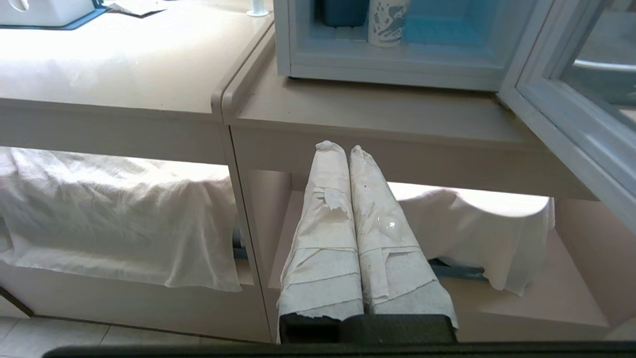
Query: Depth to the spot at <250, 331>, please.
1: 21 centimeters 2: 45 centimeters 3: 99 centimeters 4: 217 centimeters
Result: 3
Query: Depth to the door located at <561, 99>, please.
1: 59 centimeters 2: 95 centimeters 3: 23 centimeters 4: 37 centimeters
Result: 4
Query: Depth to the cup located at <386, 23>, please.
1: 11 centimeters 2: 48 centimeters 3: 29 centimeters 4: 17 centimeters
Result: 2
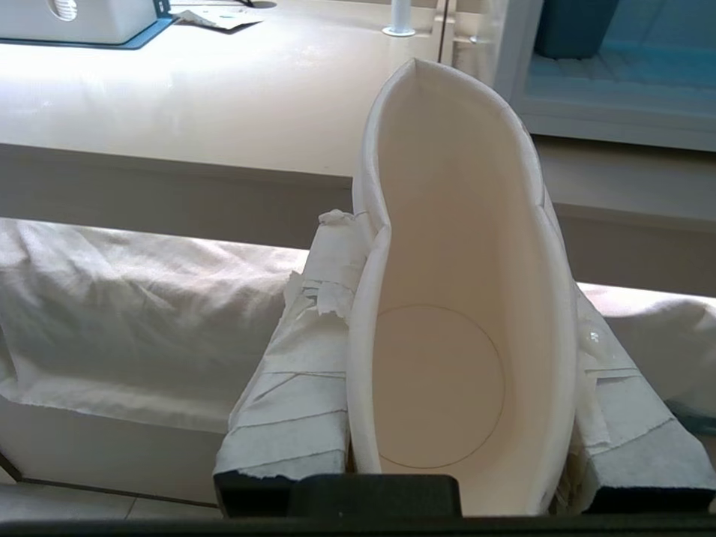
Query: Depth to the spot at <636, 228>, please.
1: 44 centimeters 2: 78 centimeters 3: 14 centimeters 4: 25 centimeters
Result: 1
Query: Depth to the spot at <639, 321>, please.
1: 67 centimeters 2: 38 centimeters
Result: 1
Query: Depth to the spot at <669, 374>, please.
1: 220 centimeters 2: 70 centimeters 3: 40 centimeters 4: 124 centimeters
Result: 2
